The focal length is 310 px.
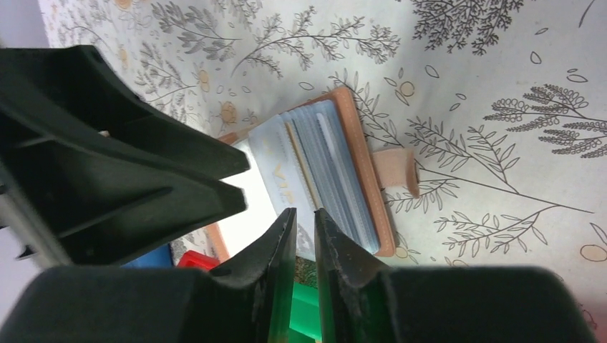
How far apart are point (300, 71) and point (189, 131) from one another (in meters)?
0.079

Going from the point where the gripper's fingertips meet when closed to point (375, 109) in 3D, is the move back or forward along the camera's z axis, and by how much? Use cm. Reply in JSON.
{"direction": "forward", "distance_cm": 2.1}

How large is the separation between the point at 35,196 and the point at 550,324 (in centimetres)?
16.1

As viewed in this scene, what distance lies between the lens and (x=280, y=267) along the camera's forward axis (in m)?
0.080

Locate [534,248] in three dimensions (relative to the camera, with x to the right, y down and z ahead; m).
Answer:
(0.107, 0.034, 0.143)

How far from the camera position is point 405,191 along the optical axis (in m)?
0.175

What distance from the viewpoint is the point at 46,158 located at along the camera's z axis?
0.418 ft

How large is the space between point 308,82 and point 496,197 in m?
0.121

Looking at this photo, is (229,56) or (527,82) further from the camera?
(229,56)

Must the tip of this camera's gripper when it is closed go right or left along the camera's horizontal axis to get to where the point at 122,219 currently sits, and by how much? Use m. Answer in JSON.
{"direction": "left", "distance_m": 0.086}

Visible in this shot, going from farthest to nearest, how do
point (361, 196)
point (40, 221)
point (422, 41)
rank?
point (361, 196), point (422, 41), point (40, 221)

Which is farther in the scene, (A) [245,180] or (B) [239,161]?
(A) [245,180]

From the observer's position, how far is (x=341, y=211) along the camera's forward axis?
18.2cm

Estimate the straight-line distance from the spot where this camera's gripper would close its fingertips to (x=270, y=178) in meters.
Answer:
0.060

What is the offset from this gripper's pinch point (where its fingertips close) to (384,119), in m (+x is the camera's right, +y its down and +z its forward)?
(0.043, -0.049, 0.019)

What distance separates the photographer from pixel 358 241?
0.622ft

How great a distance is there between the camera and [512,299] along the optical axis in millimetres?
30

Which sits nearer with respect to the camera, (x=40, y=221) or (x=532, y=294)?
(x=532, y=294)

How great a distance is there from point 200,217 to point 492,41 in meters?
0.153

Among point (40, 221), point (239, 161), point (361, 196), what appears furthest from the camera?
point (239, 161)

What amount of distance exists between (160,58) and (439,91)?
249mm

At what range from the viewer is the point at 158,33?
0.897 feet

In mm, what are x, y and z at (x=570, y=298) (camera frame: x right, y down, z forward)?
(27, 12, 31)

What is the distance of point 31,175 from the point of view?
12.2 cm

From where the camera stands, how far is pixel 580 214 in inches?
5.06

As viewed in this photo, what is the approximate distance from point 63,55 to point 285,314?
0.184 meters

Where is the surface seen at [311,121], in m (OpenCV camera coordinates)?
(0.003, -0.030, 0.173)
